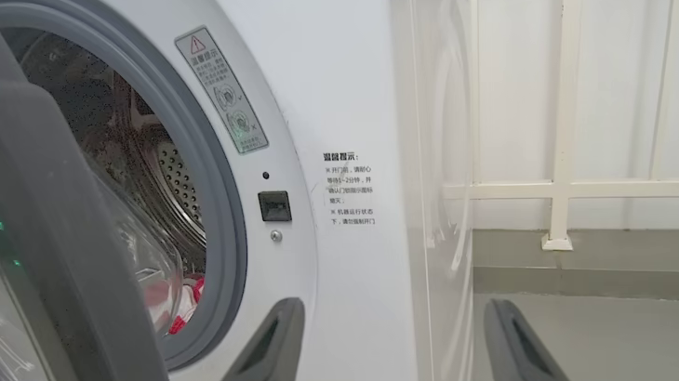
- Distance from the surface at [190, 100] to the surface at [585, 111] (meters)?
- roughly 0.970 metres
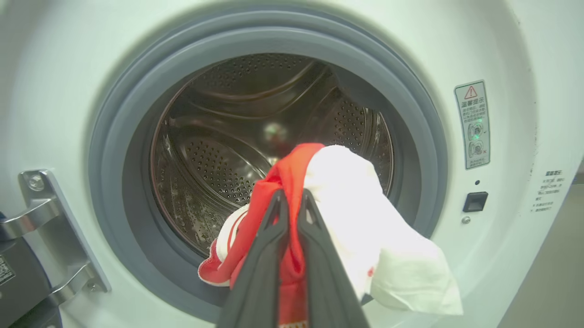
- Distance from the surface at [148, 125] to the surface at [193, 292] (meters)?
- roughly 0.190 metres
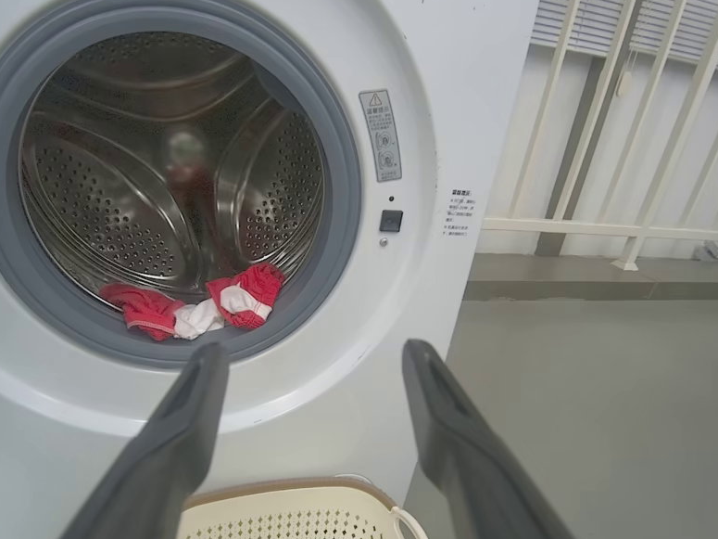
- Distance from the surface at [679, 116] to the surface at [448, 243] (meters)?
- roughly 1.479 metres
